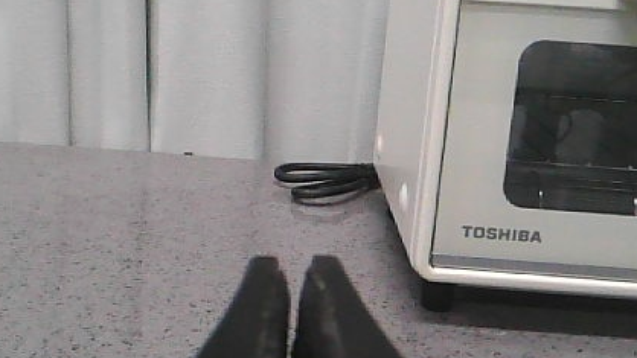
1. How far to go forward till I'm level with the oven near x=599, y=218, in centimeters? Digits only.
24.3
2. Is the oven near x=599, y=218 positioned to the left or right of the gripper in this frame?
right
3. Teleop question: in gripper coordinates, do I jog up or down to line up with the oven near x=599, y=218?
down
